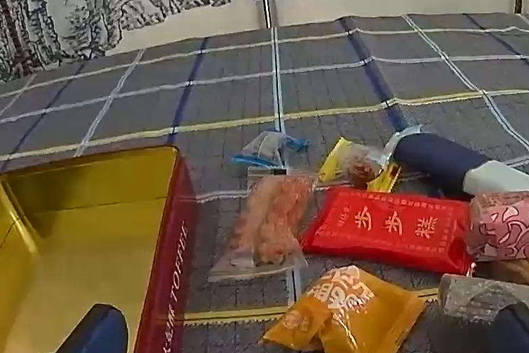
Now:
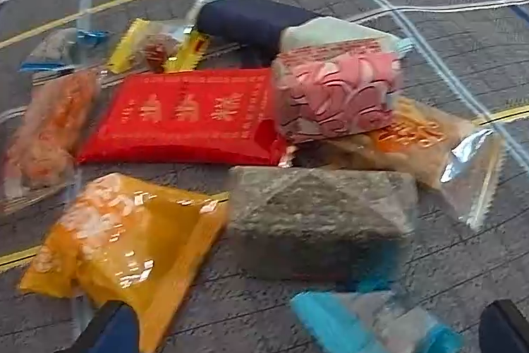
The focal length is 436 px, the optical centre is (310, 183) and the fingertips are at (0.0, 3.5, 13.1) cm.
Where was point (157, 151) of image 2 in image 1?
[370, 252]
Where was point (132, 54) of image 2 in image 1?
[339, 168]
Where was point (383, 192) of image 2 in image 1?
out of view
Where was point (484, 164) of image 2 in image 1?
out of view
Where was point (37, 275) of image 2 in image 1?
[283, 330]
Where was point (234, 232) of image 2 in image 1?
[444, 318]
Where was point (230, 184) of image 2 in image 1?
[436, 285]
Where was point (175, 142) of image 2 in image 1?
[385, 247]
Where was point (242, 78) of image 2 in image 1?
[437, 206]
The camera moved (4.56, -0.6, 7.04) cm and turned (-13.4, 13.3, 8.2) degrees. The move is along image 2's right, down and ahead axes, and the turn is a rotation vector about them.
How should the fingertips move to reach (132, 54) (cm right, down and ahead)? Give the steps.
Match in image 1: (339, 168)
Lens distortion: too large to triangulate
Depth by eye ≈ 23.5 cm
Right of the camera ≈ -10.6 cm
Down from the camera ≈ -7.6 cm
From the fingertips = (right, down, depth) - fingertips = (-10.6, -7.6, 23.5) - (0.0, 3.5, 13.1) = (-10.6, -11.1, 10.4) cm
Between the fingers? no
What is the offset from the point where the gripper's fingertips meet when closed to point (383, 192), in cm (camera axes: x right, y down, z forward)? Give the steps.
Match in image 1: out of view, so can't triangulate
Depth by eye ≈ 13.9 cm
Right of the camera = (x - centre x) × depth / focal length = (383 - 310) × 13.9 / 436 = 2.3 cm
Down from the camera = (y - centre y) × depth / focal length = (192 - 183) × 13.9 / 436 = 0.3 cm
From the fingertips = (right, down, depth) - fingertips = (2.3, 0.3, 13.9) - (0.0, 3.5, 13.1) = (2.3, -3.2, 0.8) cm
Between the fingers? no
